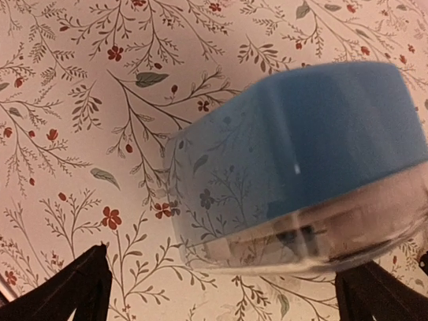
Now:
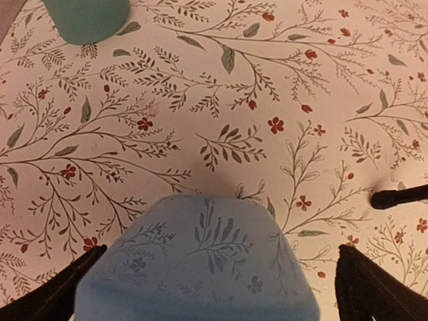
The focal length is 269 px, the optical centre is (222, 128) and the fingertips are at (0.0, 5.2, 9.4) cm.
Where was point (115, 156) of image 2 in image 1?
[180, 12]
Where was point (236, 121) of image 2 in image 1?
[279, 46]
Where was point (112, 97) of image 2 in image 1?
out of view
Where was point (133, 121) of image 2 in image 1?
[209, 0]
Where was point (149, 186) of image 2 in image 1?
[188, 42]
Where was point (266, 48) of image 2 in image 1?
[335, 24]
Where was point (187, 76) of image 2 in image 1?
[266, 0]
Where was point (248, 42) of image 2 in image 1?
[324, 12]
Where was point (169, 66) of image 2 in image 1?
out of view
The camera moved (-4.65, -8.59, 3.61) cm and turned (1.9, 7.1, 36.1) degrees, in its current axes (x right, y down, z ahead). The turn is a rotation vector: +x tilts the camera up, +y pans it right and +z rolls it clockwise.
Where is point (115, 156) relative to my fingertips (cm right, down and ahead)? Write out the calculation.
Same point in image 1: (180, 12)
Lens distortion: too large to triangulate
Depth by eye ≈ 24.0 cm
Right of the camera ≈ -10.1 cm
Down from the camera ≈ 2.6 cm
From the fingertips = (right, down, depth) - fingertips = (-10.1, 2.6, 24.0) - (0.0, 5.2, 9.4) = (-10.1, -2.6, 14.6) cm
Between the fingers? no
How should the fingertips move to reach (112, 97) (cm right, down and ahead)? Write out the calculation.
Same point in image 1: out of view, so can't triangulate
Depth by eye ≈ 26.5 cm
Right of the camera ≈ -11.6 cm
Down from the camera ≈ -3.3 cm
From the fingertips = (right, down, depth) - fingertips = (-11.6, -3.3, 26.5) - (0.0, 5.2, 9.4) = (-11.6, -8.5, 17.1) cm
Between the fingers? no
